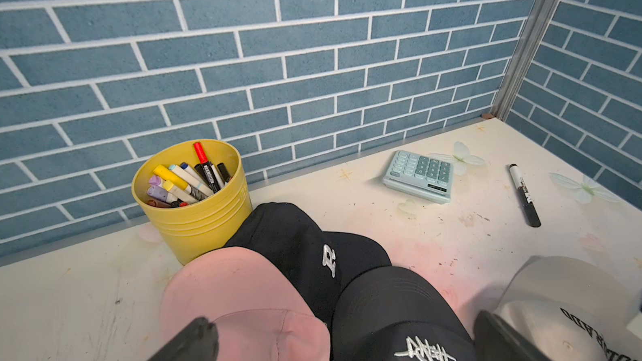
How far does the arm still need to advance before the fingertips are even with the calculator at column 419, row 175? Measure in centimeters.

38.9 cm

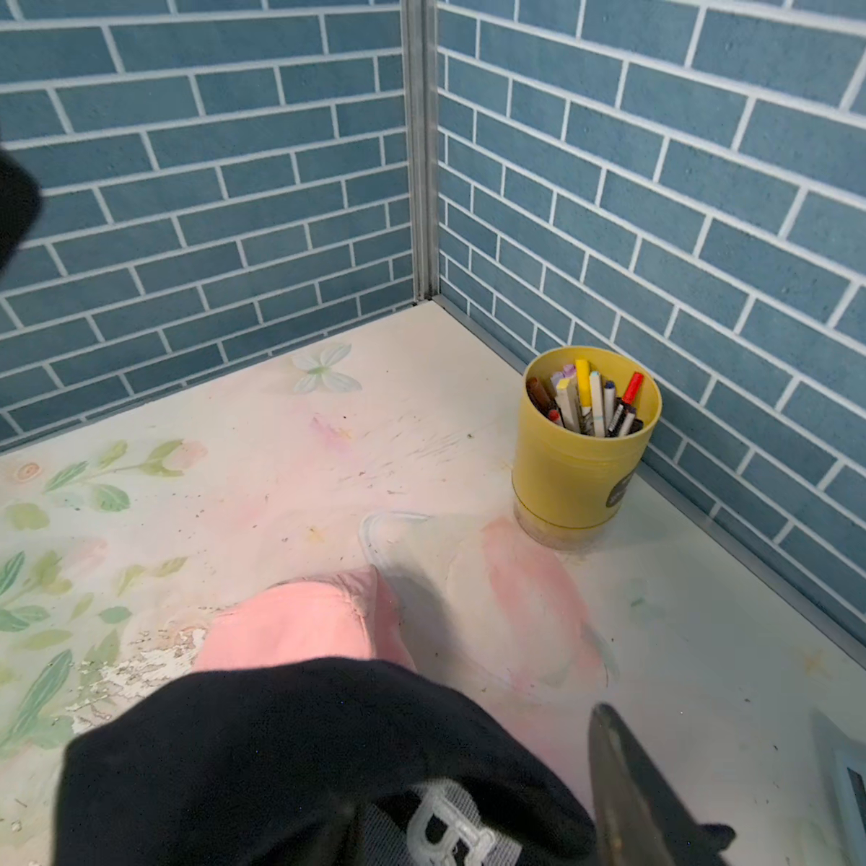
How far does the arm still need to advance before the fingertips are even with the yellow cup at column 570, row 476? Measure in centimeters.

29.4 cm

